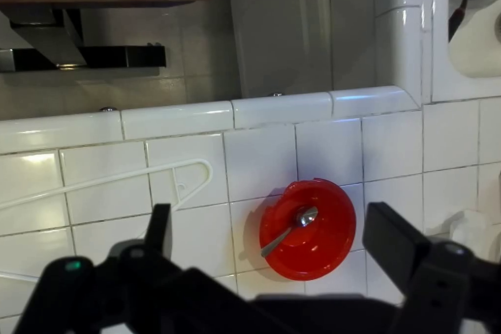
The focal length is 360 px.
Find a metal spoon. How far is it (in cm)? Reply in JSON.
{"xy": [306, 218], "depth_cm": 54.1}
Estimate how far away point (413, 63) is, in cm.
55.0
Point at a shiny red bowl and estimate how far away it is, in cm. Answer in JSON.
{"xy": [321, 253], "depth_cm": 53.9}
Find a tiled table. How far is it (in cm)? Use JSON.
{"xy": [264, 159], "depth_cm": 52.3}
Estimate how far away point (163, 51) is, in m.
1.248
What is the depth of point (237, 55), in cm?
125.7
